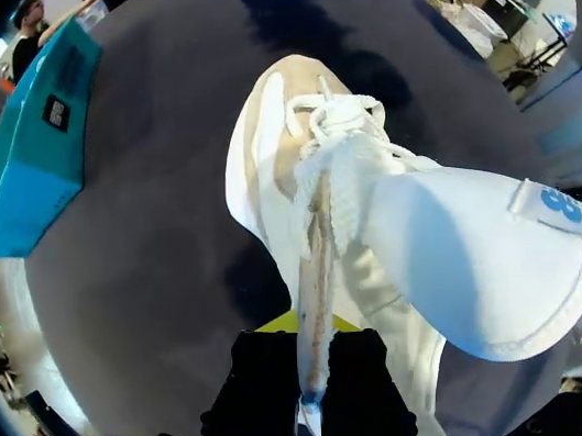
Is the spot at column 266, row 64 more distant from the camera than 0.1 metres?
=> Yes.
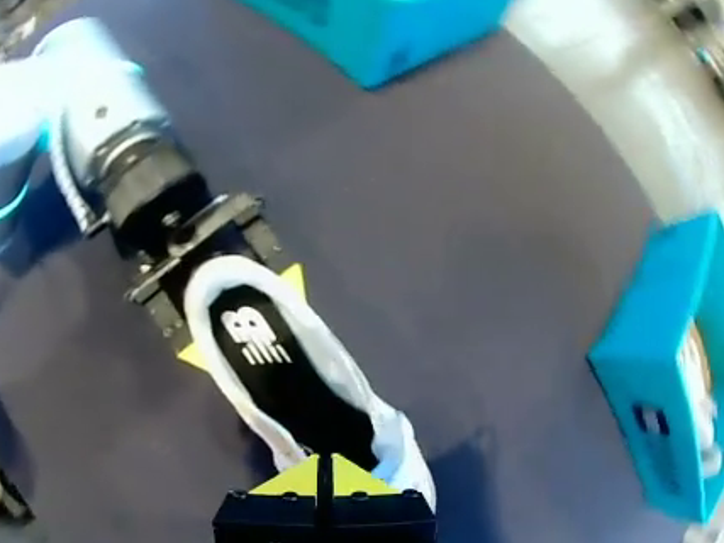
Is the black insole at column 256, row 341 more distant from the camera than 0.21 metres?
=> Yes.
